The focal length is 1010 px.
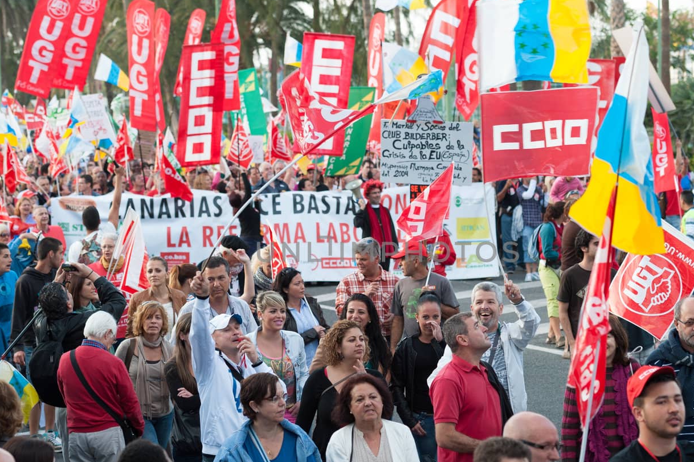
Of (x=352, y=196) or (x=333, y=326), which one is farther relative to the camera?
(x=352, y=196)

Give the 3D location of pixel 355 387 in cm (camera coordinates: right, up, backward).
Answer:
(4, -79, -508)

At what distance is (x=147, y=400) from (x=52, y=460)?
2.33 m

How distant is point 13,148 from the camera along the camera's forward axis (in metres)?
22.7

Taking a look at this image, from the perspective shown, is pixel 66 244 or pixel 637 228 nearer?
pixel 637 228

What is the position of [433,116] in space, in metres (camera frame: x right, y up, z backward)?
(0.93, 1.24, -10.92)

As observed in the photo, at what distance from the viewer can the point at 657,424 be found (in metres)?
3.98

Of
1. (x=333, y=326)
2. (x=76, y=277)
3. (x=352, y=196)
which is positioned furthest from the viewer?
(x=352, y=196)

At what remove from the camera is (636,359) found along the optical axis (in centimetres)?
665

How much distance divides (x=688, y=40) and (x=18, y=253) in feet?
233

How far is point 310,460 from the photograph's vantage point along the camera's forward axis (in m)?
5.00

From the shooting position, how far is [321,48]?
48.4 ft

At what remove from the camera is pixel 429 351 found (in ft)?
22.0

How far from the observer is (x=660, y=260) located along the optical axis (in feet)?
23.3

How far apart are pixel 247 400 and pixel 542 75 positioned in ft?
19.9

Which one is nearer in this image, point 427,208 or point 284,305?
point 284,305

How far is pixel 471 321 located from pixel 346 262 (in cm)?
1082

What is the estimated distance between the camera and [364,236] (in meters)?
13.4

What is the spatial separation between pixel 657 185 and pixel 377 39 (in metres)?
9.55

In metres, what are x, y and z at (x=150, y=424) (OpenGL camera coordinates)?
(-1.26, -1.25, -6.54)

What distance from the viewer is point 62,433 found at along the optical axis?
7.06 meters

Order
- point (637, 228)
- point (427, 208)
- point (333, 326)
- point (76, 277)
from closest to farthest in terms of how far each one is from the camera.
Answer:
point (637, 228)
point (333, 326)
point (76, 277)
point (427, 208)

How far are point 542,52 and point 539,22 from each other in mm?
288
